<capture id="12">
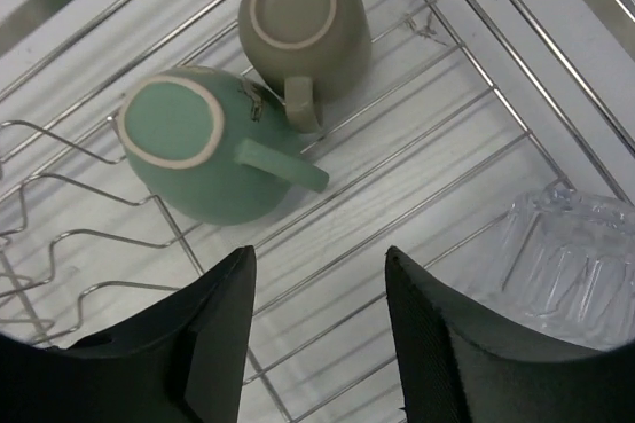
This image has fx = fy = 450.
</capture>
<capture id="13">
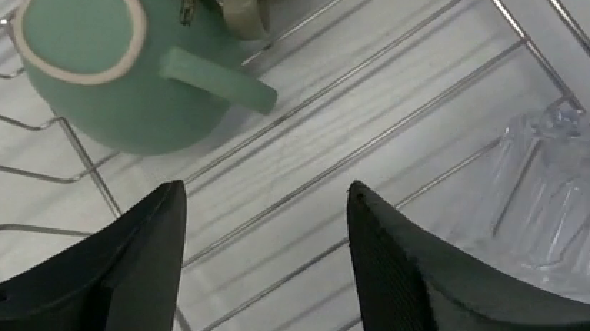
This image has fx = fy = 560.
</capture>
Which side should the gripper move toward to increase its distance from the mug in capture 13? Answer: Right
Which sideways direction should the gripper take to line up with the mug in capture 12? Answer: Left
